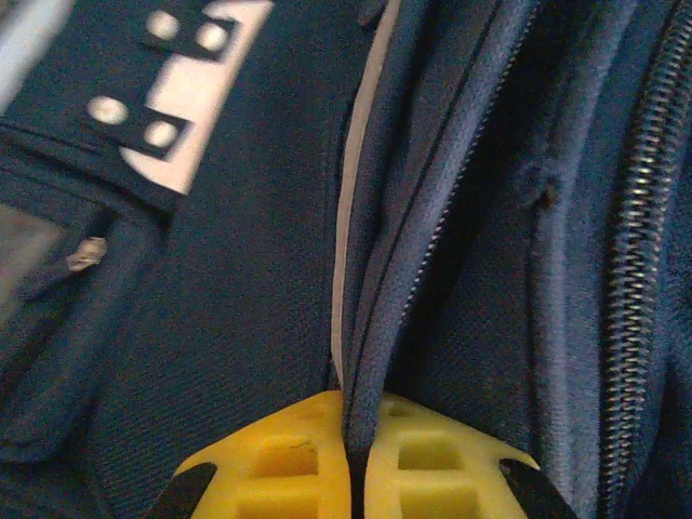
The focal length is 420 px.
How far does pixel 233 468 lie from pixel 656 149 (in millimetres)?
86

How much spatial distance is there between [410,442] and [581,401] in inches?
1.22

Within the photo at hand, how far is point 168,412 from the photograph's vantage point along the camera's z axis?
0.144m

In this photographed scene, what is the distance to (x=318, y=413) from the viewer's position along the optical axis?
0.079 metres

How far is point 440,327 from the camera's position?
0.079m

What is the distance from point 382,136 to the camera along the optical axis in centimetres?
7.6

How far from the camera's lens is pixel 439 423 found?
75 millimetres

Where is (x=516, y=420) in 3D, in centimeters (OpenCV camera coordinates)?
(2.8, 2.7, 7.1)

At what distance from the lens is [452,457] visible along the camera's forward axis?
6.7 cm

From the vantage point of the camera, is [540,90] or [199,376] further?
[199,376]

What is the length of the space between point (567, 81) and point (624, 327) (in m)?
0.043

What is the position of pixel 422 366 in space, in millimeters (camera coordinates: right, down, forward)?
(14, 20, 80)

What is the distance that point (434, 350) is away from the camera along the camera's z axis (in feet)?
0.262

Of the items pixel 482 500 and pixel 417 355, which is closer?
pixel 482 500

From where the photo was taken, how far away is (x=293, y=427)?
7.4 centimetres

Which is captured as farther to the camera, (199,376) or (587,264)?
(199,376)

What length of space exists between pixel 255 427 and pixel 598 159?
2.93 inches
